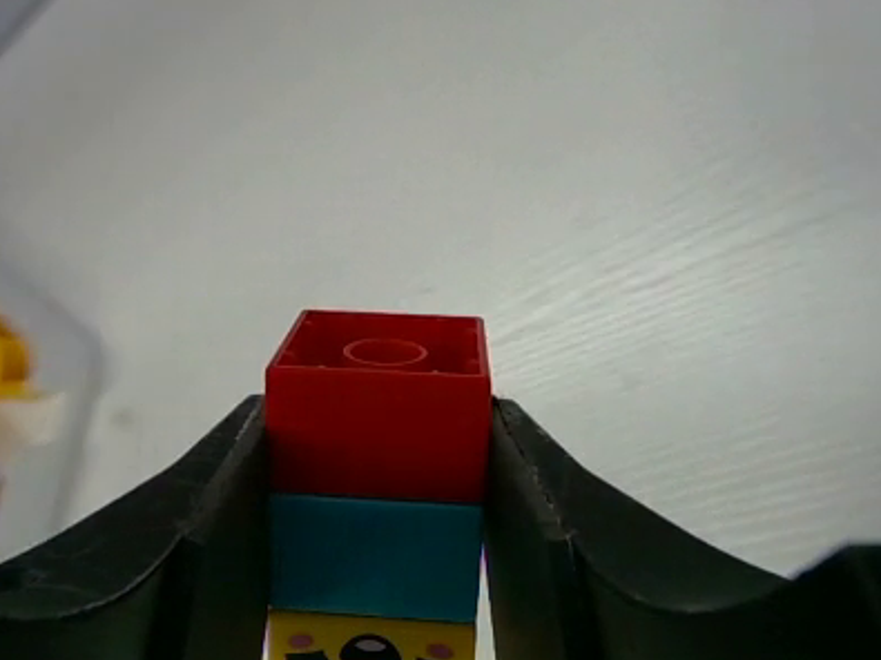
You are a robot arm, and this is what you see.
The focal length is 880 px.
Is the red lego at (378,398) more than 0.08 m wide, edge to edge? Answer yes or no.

No.

